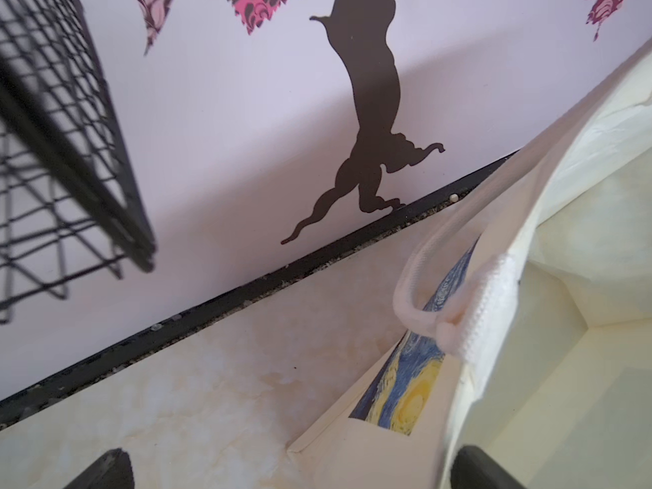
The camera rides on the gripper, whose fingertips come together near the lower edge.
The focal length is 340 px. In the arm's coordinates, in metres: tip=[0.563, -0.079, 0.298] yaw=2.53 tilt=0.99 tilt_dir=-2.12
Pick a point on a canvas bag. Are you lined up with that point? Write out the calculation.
Canvas bag: pixel (625, 109)
Going straight down, the gripper lands at: (313, 481)
Gap right in the picture ≈ 0.126 m
Gap up in the picture ≈ 0.106 m
Picture right, in the arm's axes = (cos(yaw), sin(yaw)) = (cos(2.53), sin(2.53)) = (-0.819, 0.574)
Picture up, in the arm's axes = (-sin(yaw), cos(yaw)) = (-0.574, -0.819)
Move = gap right × picture right + gap up × picture up = 0.126 × (-0.819, 0.574) + 0.106 × (-0.574, -0.819) = (-0.164, -0.014) m
New position = tip + move = (0.563, -0.079) + (-0.164, -0.014) = (0.399, -0.093) m
Distance to move = √((-0.164)² + (-0.014)²) = 0.165 m
Lined up (within 0.02 m)? 0.165 ≥ 0.02, so no
